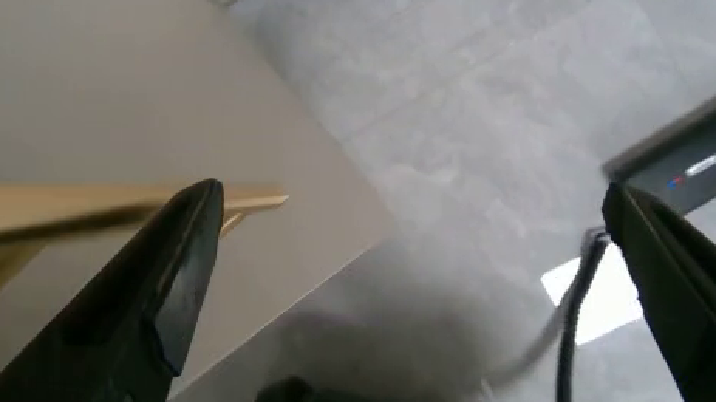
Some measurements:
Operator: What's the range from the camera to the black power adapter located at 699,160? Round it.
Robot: It's 64 centimetres away.
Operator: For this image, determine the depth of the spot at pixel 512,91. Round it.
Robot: About 73 centimetres from the camera.
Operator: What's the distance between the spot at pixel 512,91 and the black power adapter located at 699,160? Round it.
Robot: approx 26 centimetres
